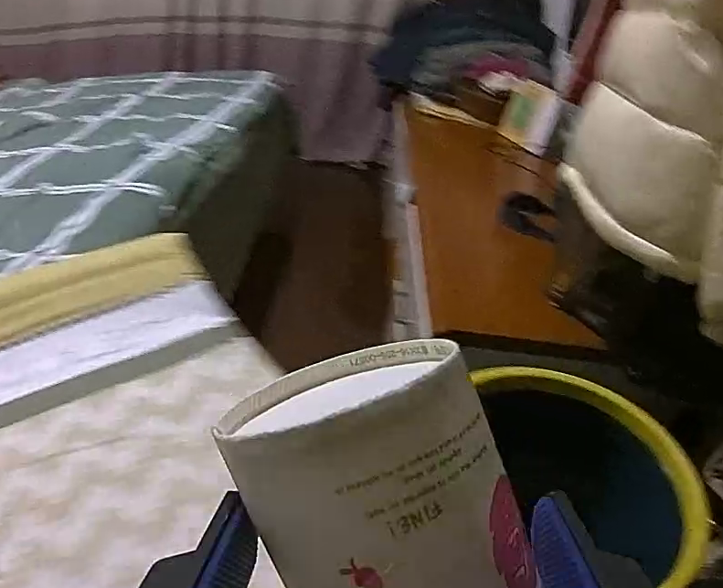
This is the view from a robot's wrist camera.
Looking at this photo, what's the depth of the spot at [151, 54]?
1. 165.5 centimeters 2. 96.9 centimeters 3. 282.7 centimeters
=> 3
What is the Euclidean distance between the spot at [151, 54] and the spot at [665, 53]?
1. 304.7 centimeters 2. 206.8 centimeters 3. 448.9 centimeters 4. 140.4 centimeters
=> 1
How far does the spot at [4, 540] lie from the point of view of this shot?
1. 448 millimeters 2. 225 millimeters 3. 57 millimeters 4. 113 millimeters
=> 2
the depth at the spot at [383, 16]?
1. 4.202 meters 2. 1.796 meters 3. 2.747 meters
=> 3
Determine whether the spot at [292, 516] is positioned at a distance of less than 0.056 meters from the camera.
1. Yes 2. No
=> 2
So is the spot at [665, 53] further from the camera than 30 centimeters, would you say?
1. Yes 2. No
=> 1
